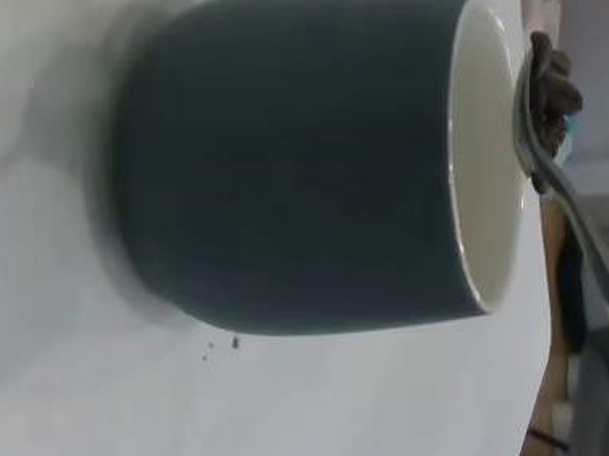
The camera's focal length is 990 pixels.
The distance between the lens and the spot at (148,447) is 11 inches.
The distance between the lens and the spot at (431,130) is 8 inches.
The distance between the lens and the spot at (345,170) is 8 inches.
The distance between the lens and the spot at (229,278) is 9 inches.
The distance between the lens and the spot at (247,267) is 9 inches.
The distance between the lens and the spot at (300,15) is 9 inches.
